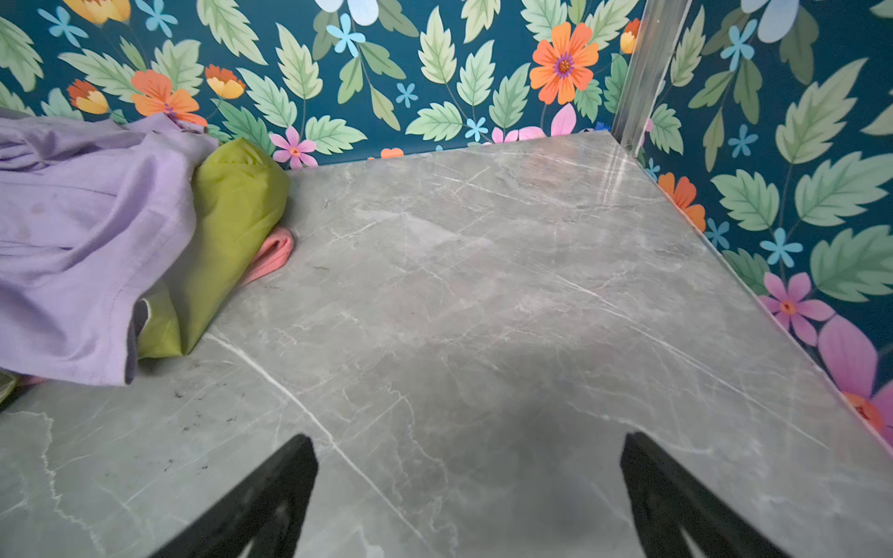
Does steering the gripper right carry it toward the salmon-pink cloth at (x=274, y=252)? Format: JSON
Answer: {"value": false}
Compared to the olive-green cloth at (x=240, y=182), does the lilac-purple cloth at (x=97, y=214) lie to the left or the right in this wrist-camera image? Format: JSON
Answer: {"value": "left"}
Would moving the gripper ahead by 10 cm leave its fingertips short of the olive-green cloth at (x=240, y=182)? Format: JSON
Answer: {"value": true}
Quick question: up or down in the image to get the gripper away from the lilac-purple cloth at (x=97, y=214)? Format: JSON
Answer: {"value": "down"}
